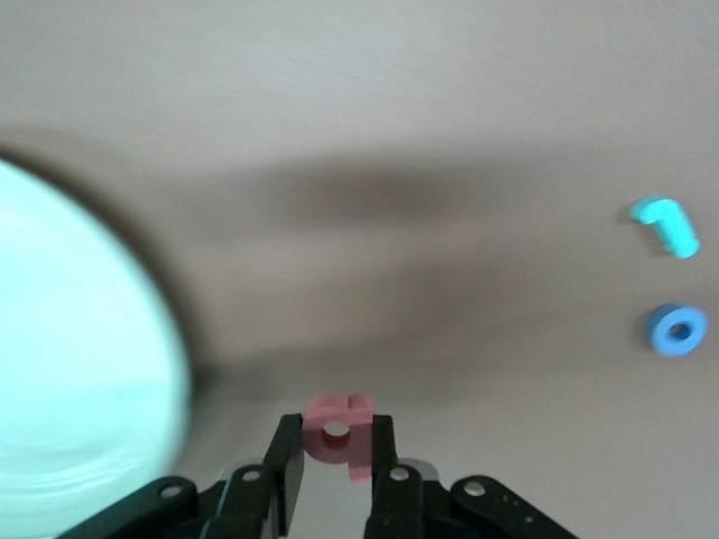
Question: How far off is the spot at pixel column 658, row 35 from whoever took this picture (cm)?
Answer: That's 16.9 cm.

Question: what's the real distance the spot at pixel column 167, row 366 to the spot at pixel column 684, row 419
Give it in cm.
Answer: 25.9 cm

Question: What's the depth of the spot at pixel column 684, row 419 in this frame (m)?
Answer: I'd say 0.226 m.

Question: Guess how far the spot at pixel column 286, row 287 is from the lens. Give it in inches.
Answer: Depth: 7.9 in.

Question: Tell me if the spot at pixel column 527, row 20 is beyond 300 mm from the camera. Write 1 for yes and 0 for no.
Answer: 0

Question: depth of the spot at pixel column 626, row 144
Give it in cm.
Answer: It's roughly 18.2 cm from the lens.

